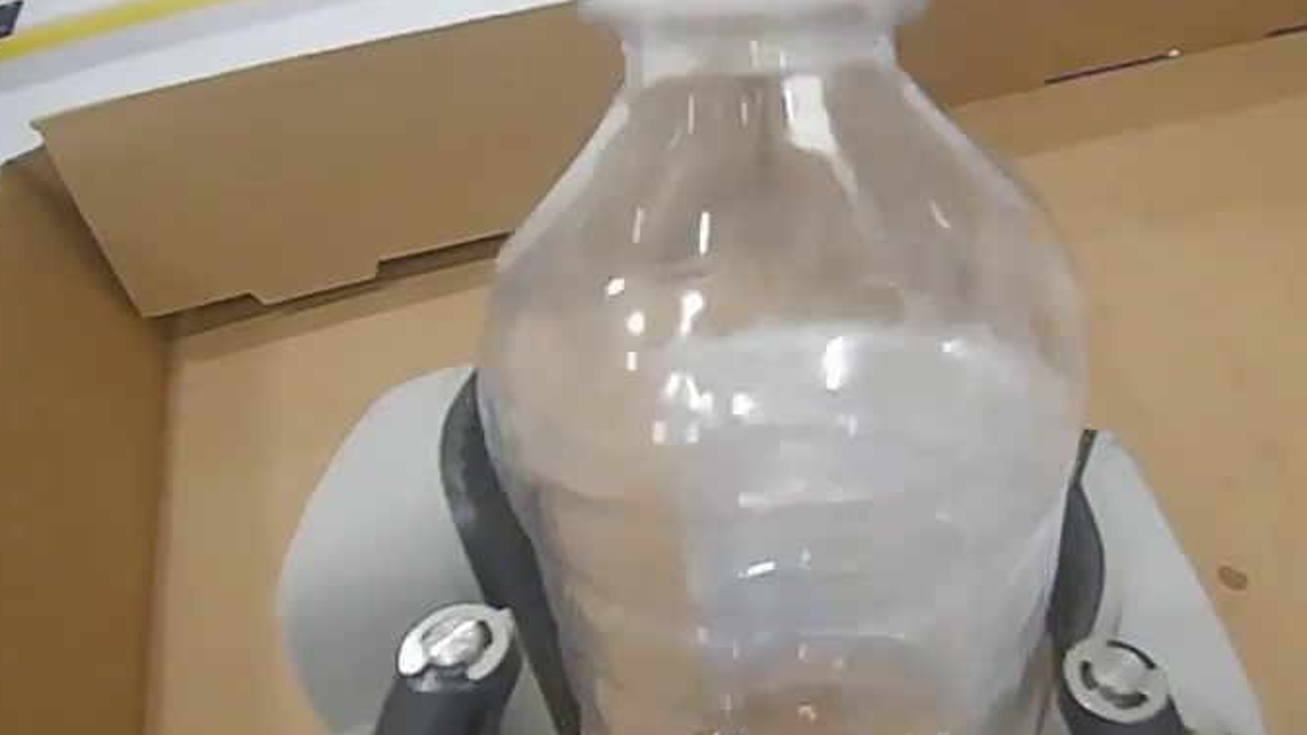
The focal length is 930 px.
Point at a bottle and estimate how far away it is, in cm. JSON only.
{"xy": [788, 337], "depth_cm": 9.0}
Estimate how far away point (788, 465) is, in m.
0.090
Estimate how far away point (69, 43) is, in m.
1.845
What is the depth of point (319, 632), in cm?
9.9
